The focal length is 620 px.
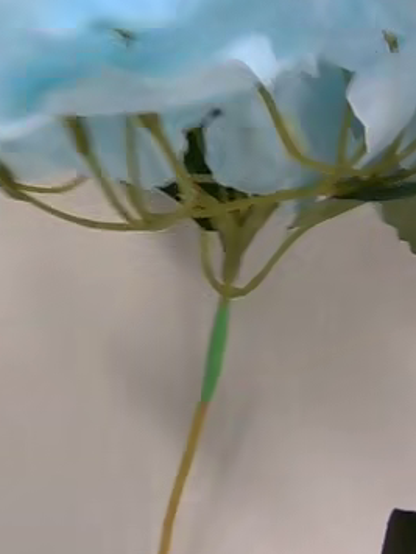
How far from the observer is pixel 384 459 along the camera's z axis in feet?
0.629

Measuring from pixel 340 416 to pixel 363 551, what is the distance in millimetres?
40

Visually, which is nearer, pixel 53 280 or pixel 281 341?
pixel 281 341

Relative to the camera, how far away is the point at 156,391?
22.4 centimetres

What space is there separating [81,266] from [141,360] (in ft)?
0.142

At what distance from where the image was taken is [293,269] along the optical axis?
7.89 inches

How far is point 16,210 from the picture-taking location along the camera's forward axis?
24.9cm

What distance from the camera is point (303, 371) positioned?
0.201m

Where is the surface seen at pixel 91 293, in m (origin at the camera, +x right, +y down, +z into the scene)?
(-0.045, 0.006, 0.234)

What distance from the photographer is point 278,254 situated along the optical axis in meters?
0.202

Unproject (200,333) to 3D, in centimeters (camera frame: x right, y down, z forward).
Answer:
(-0.3, 1.9, 21.5)

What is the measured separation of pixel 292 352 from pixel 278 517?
54mm

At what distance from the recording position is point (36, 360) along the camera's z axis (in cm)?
24.7

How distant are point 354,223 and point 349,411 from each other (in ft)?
0.189

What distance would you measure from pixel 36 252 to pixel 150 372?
0.227ft

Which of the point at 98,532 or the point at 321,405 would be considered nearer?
the point at 321,405

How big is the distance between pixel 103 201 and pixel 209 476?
0.347ft

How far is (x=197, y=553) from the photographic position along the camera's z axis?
21.9 centimetres

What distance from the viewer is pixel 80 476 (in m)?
0.239

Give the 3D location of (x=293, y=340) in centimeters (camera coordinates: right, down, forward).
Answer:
(2.7, 2.0, 20.1)
